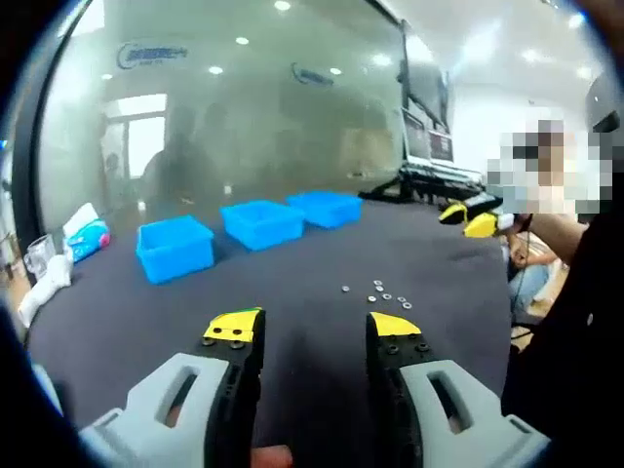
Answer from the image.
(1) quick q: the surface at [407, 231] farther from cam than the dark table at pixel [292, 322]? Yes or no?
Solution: yes
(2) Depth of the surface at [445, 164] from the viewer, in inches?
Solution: about 50.6 in
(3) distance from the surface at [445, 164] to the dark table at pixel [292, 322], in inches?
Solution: about 61.6 in
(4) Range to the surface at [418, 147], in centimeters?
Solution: about 84.7 cm
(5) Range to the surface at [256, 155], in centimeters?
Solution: about 63.9 cm
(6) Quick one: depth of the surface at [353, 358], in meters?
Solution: about 0.141 m
